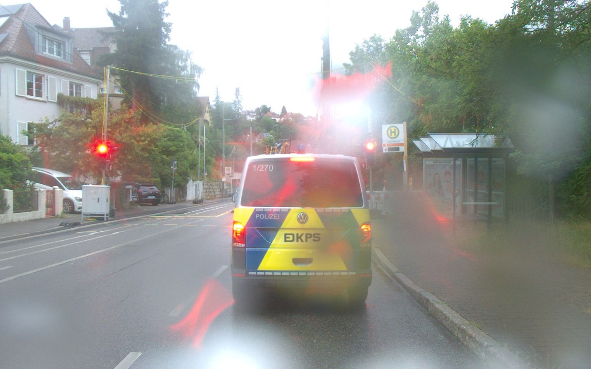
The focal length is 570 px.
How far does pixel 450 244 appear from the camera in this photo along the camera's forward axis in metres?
13.7

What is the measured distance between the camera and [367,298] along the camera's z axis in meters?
6.97

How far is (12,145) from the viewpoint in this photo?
99.9 feet

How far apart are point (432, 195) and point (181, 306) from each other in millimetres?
13428

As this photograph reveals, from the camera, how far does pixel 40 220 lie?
21144 mm

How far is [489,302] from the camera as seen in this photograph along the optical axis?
6942 mm

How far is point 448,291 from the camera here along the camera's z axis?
782cm

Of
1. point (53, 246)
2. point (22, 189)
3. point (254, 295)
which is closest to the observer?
point (254, 295)

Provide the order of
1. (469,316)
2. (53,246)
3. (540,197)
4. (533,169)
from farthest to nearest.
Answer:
1. (540,197)
2. (533,169)
3. (53,246)
4. (469,316)

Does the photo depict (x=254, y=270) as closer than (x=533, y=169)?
Yes

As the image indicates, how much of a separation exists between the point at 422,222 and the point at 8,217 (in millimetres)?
14673

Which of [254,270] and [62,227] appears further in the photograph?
[62,227]

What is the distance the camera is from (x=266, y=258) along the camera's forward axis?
23.0 ft

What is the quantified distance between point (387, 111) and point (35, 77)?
22036 millimetres

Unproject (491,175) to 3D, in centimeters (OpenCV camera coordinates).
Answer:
(656, -29, 1904)

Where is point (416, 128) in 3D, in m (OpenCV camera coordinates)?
(6.11, -2.72, 28.68)

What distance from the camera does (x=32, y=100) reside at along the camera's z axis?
1381 inches

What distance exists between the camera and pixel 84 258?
461 inches

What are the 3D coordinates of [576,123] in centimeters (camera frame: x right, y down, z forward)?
(932, -195, 1891)

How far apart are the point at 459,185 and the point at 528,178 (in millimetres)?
4933

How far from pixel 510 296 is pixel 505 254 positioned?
14.9 feet

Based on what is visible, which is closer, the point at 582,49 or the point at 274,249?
the point at 274,249

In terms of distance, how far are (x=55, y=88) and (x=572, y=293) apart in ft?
118
